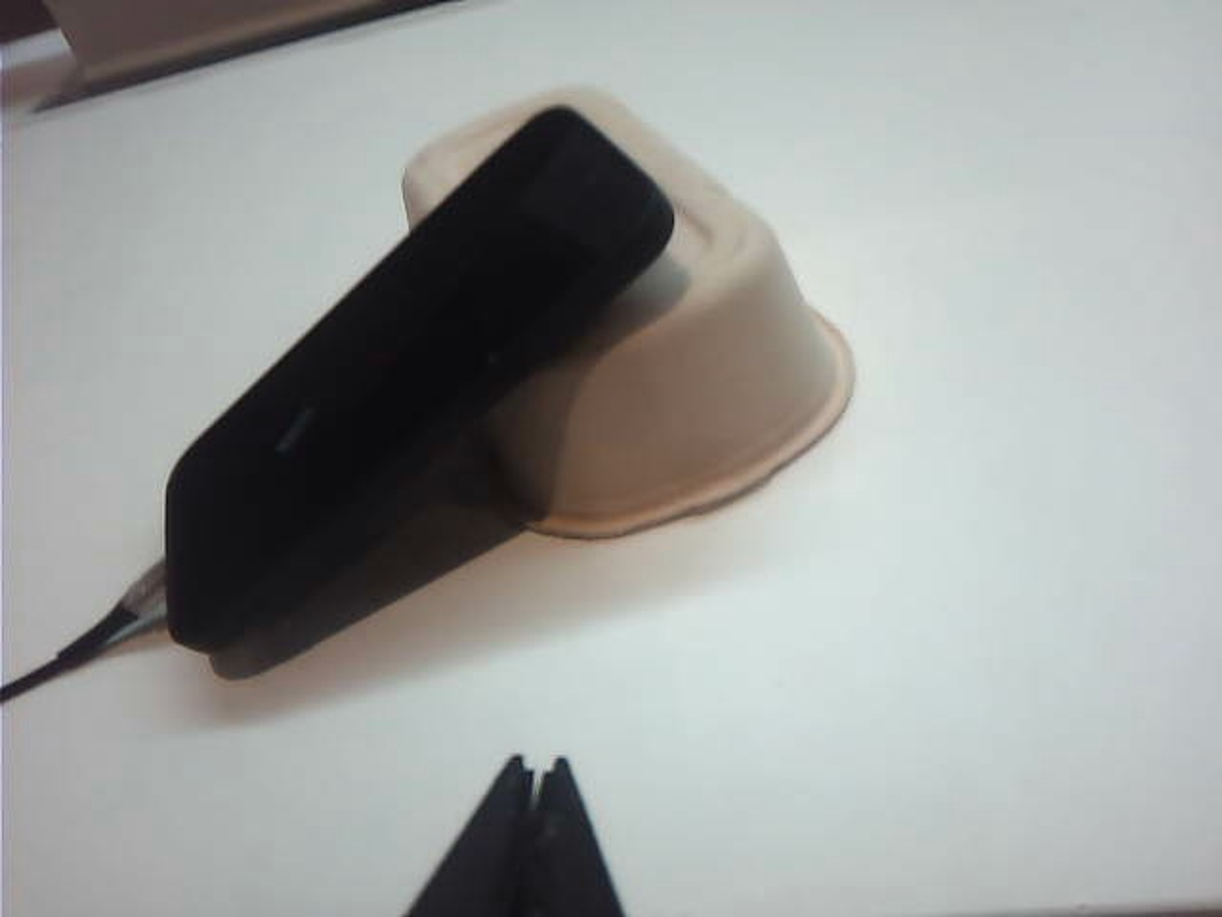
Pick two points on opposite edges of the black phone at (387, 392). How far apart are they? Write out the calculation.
Physical span: about 16.0 cm
Edge pixels: (168, 605), (629, 159)
Span in pixels = sqrt((629 - 168)^2 + (605 - 159)^2) = 641 px
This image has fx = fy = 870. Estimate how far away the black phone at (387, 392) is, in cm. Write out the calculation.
Depth = focal length * physical span / span in pixels = 870 * 16.0 / 641 = 21.7 cm
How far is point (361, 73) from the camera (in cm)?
52.1
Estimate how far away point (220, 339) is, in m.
0.35
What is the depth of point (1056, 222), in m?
0.27
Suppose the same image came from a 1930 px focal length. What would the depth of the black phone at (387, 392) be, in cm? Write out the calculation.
Depth = focal length * physical span / span in pixels = 1930 * 16.0 / 641 = 48.2 cm
